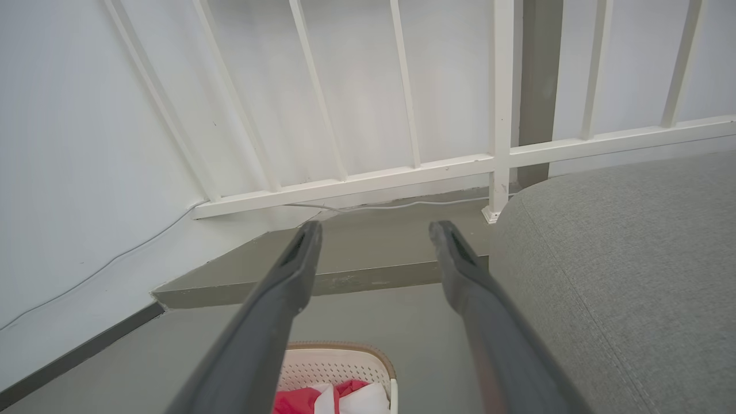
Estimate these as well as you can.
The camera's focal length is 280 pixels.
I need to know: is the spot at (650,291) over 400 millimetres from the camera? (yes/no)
no
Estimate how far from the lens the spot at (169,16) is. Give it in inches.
26.3 inches
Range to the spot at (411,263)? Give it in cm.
70.6 centimetres
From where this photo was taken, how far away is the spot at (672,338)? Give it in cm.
19.1 centimetres
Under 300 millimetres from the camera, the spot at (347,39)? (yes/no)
no
